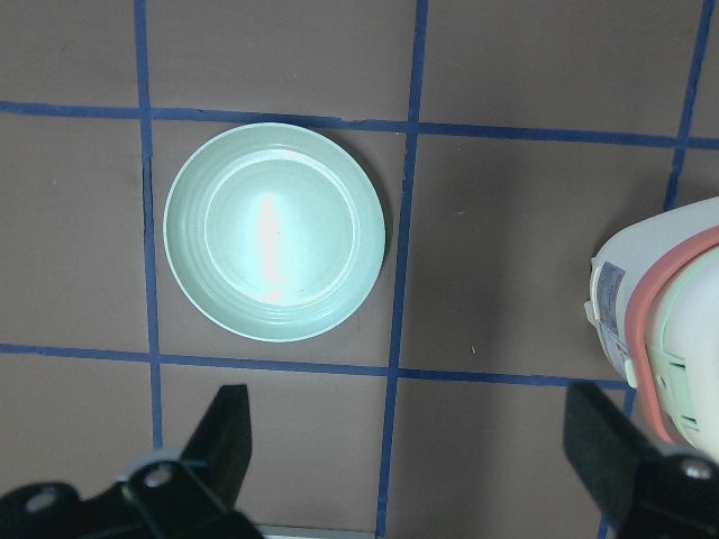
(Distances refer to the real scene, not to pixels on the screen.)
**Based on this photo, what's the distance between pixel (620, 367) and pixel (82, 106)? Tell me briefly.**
About 52.4 cm apart.

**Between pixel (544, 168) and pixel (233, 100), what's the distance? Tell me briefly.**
Best guess: 29.1 cm.

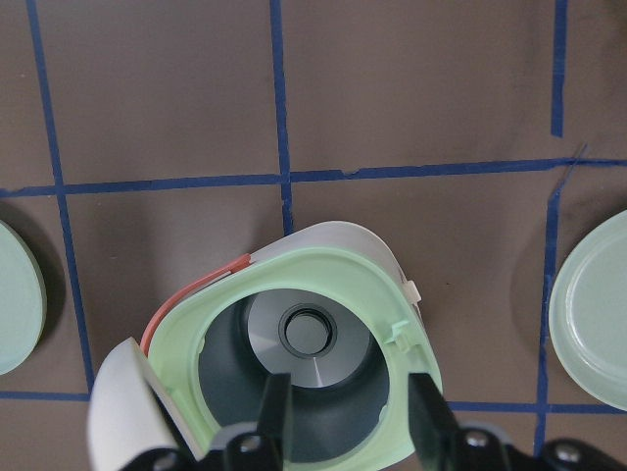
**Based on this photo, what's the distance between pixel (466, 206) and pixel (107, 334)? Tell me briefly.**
About 40.7 cm apart.

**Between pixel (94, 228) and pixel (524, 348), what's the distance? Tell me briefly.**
Best guess: 45.5 cm.

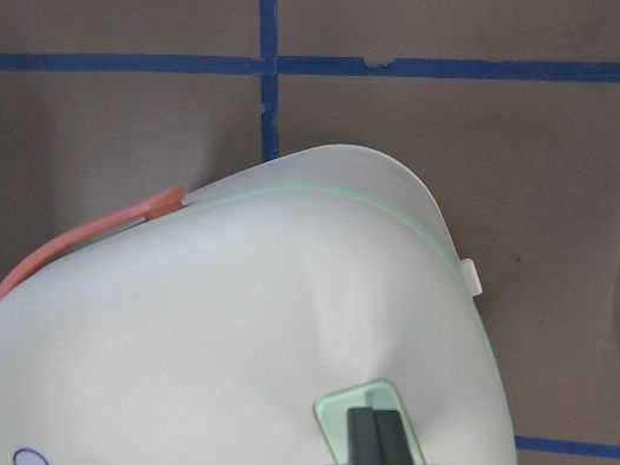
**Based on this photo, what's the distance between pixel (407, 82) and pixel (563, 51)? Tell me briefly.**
About 8.3 cm apart.

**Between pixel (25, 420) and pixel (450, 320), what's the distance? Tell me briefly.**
Best guess: 13.8 cm.

